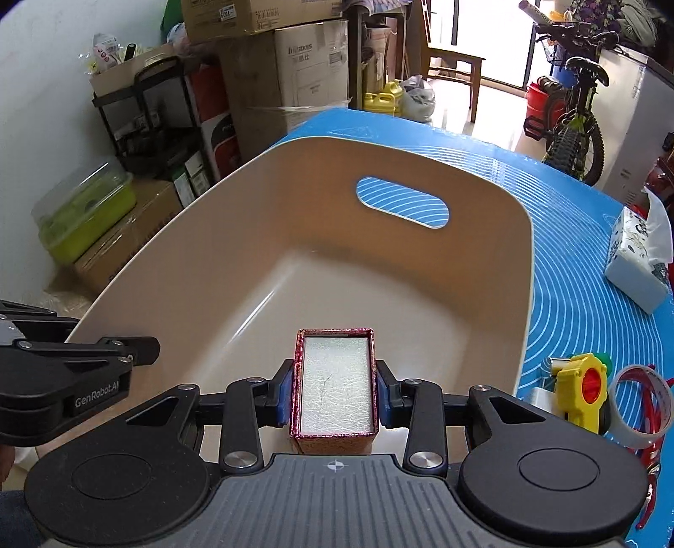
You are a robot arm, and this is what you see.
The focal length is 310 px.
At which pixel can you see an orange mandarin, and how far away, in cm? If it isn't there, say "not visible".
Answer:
not visible
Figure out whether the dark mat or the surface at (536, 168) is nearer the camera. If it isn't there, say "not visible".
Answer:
not visible
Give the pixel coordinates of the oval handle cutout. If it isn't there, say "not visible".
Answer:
(402, 202)
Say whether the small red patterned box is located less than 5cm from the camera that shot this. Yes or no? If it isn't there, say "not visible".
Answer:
no
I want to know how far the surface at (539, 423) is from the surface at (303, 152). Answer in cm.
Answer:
25.3
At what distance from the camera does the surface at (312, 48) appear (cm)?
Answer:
77.5
